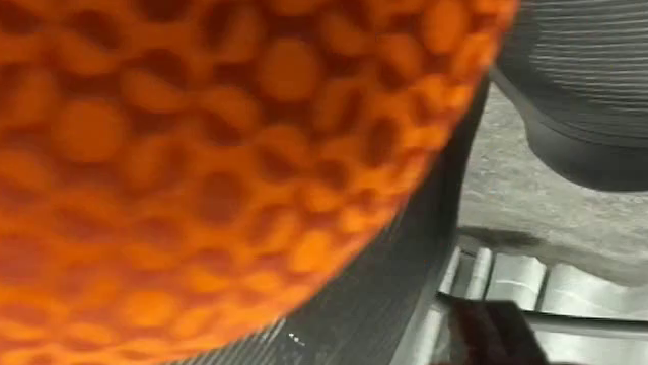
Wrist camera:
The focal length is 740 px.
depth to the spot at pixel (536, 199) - 183 cm
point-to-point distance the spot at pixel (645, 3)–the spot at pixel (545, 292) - 145 cm
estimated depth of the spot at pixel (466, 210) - 202 cm
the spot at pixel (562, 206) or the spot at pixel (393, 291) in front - The spot at pixel (393, 291)
